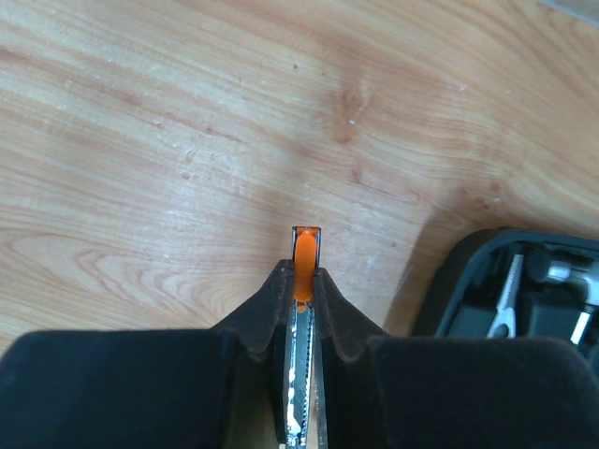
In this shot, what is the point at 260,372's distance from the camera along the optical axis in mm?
47

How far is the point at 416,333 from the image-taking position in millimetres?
199

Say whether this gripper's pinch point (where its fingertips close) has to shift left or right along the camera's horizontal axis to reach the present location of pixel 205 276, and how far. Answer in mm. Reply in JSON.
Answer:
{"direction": "left", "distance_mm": 52}

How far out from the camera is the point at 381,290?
20.5cm

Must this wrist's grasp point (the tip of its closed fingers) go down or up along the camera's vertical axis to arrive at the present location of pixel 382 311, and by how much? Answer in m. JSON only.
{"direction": "down", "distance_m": 0.029}

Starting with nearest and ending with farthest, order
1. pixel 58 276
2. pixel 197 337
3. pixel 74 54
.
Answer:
pixel 197 337, pixel 74 54, pixel 58 276

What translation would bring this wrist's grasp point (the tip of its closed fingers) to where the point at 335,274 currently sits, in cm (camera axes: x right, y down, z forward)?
(1.7, 0.7, 5.0)

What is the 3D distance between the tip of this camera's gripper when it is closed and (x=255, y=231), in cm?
5.1

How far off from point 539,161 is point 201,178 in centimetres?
18.2

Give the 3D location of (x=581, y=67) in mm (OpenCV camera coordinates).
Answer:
(146, -84, 190)

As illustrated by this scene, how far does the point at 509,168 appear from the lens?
0.650 feet

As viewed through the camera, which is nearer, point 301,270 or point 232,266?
point 301,270

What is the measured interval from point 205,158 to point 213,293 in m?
0.07

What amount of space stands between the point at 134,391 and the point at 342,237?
0.555 ft

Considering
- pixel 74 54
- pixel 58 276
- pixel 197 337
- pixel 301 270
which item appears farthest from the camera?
pixel 58 276

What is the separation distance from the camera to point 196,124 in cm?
17.6

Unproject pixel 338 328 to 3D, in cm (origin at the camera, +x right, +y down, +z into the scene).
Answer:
(0.7, 2.3, 8.2)

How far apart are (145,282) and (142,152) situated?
66mm

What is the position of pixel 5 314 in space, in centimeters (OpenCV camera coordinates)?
(-15.3, 4.4, 18.5)

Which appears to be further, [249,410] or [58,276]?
[58,276]

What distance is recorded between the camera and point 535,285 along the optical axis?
193 mm

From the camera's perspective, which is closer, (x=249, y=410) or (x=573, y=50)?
(x=249, y=410)

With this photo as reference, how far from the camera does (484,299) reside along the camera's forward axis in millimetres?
193

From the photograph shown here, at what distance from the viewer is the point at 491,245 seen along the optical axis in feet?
0.56

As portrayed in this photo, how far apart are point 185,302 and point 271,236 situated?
0.06 meters

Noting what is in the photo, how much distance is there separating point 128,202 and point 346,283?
12.0 centimetres

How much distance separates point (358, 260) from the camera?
20.0cm
